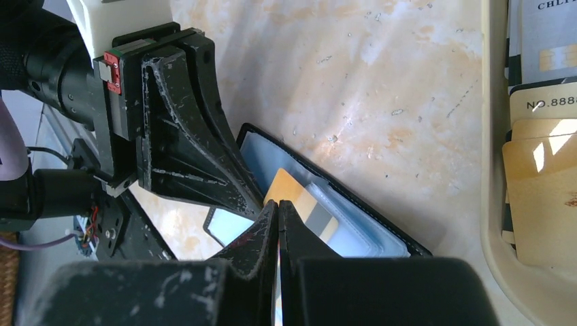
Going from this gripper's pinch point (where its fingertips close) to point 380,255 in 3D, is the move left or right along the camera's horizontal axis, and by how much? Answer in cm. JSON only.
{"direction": "right", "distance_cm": 5.3}

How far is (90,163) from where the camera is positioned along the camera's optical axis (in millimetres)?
411

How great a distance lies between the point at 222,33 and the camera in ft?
0.845

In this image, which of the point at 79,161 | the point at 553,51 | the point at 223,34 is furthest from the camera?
the point at 79,161

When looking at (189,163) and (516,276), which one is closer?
(516,276)

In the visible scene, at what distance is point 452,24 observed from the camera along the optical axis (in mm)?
149

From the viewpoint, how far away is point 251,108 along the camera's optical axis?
234 millimetres

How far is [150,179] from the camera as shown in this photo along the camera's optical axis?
190mm

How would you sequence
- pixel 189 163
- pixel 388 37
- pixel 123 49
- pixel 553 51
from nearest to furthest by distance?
pixel 553 51 → pixel 123 49 → pixel 388 37 → pixel 189 163

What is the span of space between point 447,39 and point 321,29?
8.0 centimetres

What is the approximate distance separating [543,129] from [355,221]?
0.304 ft

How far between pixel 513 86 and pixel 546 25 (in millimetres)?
25

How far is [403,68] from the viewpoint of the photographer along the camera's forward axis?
0.163m

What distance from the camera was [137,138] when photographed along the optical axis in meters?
0.172

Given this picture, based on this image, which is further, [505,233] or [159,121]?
[159,121]

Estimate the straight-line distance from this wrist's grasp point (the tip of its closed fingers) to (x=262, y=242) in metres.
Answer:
0.059

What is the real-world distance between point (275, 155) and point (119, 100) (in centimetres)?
10.3

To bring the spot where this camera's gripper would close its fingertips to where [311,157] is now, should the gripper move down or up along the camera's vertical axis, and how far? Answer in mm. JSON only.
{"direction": "up", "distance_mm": 25}

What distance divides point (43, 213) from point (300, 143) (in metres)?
0.340

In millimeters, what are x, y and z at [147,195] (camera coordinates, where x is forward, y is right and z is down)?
(331, -159, 35)

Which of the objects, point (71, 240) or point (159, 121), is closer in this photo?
point (159, 121)

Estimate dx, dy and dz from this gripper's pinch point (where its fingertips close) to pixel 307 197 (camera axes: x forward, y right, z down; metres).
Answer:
(0.032, 0.016, 0.000)

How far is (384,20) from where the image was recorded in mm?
170

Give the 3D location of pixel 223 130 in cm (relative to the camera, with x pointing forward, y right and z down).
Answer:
(19.1, -4.2, -2.3)

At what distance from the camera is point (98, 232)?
0.382m

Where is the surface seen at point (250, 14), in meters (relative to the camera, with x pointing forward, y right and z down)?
(0.237, -0.031, -0.122)

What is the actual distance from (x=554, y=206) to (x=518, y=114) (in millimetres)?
39
